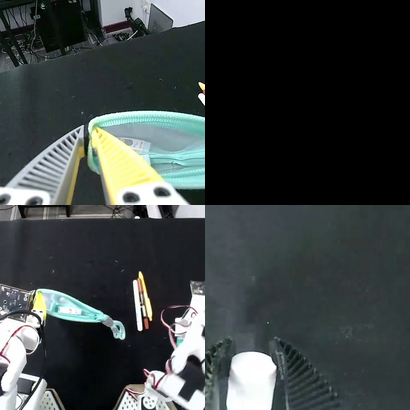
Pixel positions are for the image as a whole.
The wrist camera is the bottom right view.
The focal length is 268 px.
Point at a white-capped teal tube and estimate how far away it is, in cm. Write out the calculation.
Location: (250, 393)
Edges: (226, 402), (271, 406)
Size in the image = sqrt((271 - 226)^2 + (406 - 402)^2) = 45 px
Physical size ≈ 2.2 cm
Depth = focal length * physical size / size in the image = 268 * 2.2 / 45 = 13.1 cm
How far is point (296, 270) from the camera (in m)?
0.132
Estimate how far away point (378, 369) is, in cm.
15.0
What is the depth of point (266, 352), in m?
0.143
